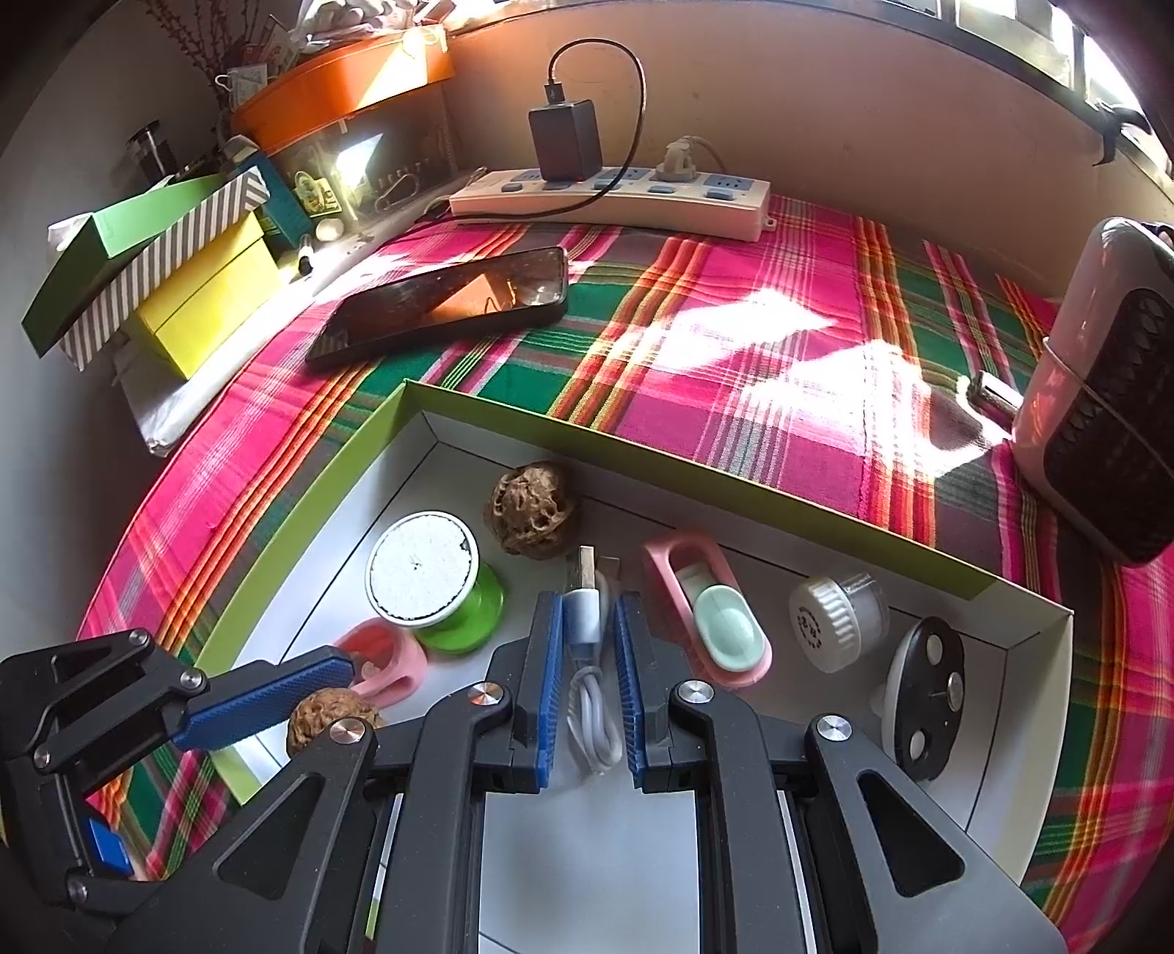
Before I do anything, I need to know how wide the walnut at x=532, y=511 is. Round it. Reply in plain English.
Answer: Probably around 3 cm.
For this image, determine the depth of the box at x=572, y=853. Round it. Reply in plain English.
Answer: About 9 cm.
